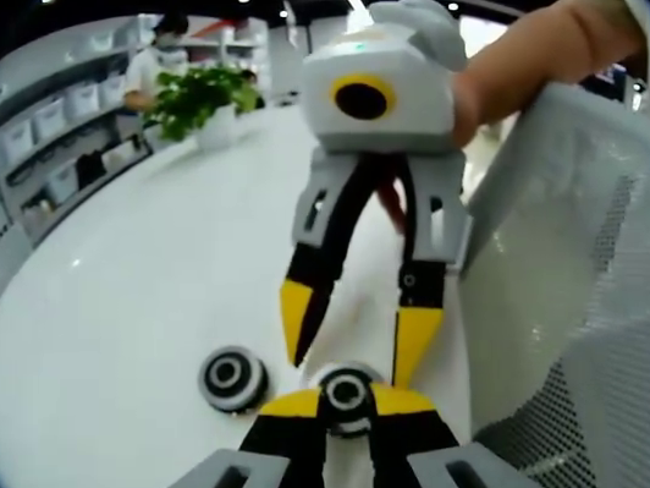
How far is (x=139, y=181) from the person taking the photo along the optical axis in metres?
0.65

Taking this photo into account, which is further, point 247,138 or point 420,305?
point 247,138

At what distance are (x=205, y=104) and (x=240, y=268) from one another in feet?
2.02

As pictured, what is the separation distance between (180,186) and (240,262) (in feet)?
1.19

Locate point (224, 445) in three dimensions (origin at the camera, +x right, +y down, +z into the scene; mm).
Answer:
(-61, 114, 108)

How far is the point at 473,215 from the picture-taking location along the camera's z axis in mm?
227

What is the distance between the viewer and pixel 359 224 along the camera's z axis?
27.6 cm

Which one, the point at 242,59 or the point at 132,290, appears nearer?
the point at 132,290

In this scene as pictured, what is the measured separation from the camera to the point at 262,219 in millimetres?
310

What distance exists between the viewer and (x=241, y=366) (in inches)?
5.22

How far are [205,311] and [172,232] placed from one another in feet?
0.60

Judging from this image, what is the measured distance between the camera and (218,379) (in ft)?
0.41

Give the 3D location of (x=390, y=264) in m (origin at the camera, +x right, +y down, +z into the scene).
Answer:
(0.057, 0.018, 0.220)

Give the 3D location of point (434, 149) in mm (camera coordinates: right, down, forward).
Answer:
(54, -49, 118)

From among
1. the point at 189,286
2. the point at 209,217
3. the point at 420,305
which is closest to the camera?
the point at 420,305

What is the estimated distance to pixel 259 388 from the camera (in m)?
0.13

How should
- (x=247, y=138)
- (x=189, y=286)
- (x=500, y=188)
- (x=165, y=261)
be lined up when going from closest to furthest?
(x=500, y=188) → (x=189, y=286) → (x=165, y=261) → (x=247, y=138)

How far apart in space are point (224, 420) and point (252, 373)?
39 mm

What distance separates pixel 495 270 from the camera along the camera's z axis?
0.20m

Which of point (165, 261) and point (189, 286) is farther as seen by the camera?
point (165, 261)

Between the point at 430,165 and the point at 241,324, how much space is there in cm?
16.7

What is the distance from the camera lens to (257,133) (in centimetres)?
83.0

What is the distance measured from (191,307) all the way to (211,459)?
17.4cm
